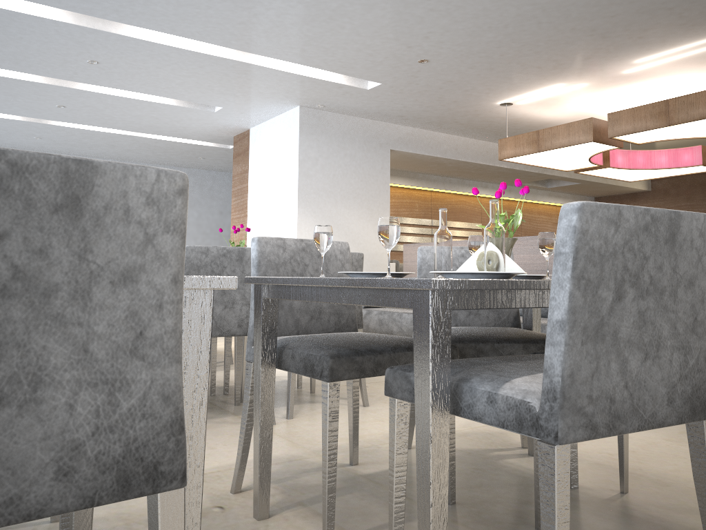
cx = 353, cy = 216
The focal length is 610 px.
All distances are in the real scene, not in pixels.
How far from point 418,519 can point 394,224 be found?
1.97 ft

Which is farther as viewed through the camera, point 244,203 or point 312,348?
point 244,203

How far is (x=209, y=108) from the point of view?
22.8 ft

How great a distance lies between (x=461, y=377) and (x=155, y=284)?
0.66 m

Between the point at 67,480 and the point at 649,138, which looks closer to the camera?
the point at 67,480

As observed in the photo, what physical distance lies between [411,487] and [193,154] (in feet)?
26.8

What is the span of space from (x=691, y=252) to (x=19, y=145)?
9.56m

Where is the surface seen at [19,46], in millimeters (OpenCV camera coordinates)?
(-2749, -1404, 5026)

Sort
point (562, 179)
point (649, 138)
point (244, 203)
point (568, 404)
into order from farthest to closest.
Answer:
point (562, 179) > point (244, 203) > point (649, 138) > point (568, 404)

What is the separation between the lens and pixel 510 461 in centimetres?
214

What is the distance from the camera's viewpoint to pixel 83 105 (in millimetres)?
6743

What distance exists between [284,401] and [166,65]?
353 cm

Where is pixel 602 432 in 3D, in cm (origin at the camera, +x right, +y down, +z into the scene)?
(40, 35, 98)

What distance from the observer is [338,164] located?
6.89 m

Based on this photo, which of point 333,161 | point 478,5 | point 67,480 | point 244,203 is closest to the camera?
point 67,480

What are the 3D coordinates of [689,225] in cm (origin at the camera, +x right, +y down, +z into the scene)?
(60, 1, 109)

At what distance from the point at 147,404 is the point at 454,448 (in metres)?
1.25

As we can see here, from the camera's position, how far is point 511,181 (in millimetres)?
9610

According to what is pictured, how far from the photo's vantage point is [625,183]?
10064mm

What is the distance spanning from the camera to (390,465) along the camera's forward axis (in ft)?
4.24

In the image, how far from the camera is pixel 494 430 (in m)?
2.58

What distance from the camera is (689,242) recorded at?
1.09m

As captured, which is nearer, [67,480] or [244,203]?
[67,480]
